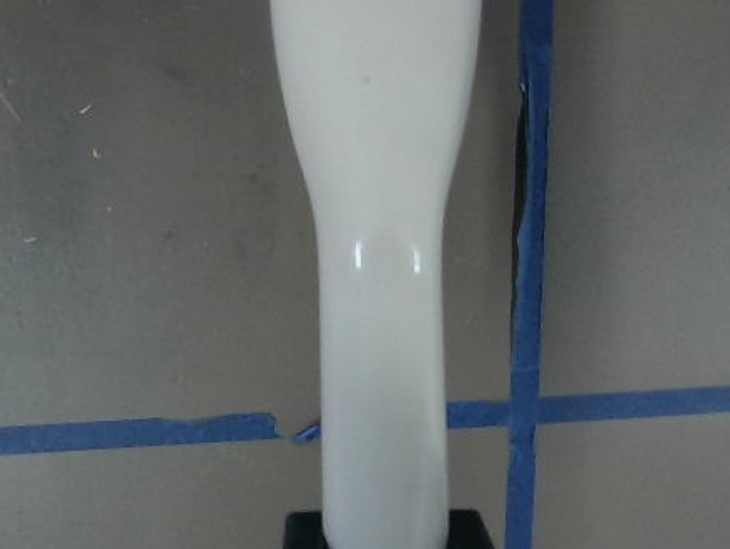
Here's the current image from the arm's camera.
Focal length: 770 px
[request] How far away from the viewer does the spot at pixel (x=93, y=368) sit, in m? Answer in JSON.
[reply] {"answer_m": 0.244}
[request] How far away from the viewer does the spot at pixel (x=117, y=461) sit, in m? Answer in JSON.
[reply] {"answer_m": 0.253}
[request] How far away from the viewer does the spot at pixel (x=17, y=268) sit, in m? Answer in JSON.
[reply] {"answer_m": 0.234}
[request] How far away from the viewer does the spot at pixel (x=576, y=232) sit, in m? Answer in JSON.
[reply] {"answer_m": 0.250}
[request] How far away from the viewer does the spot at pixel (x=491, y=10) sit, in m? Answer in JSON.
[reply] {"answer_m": 0.230}
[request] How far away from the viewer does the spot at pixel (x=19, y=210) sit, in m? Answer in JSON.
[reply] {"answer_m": 0.230}
